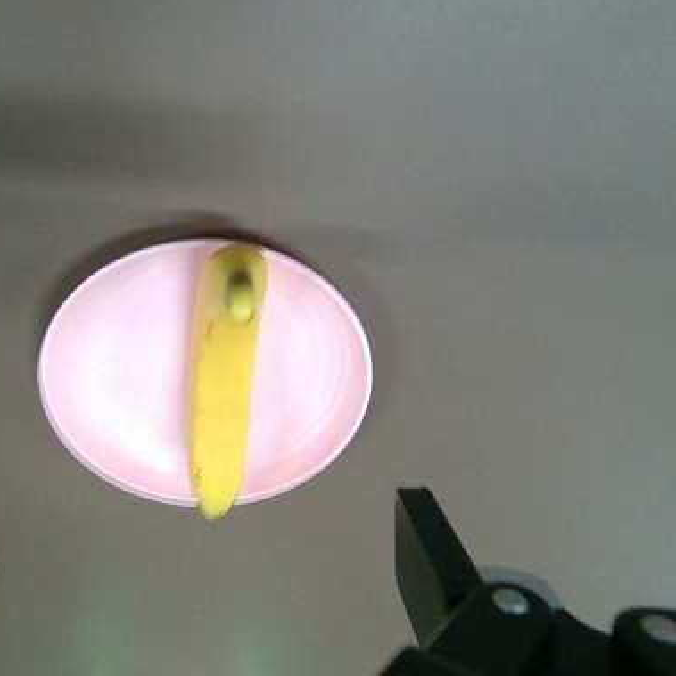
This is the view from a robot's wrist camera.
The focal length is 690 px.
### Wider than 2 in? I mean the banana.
no

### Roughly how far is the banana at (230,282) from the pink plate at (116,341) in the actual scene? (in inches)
Roughly 4.2 in.

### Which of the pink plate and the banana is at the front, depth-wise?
Going with the banana.

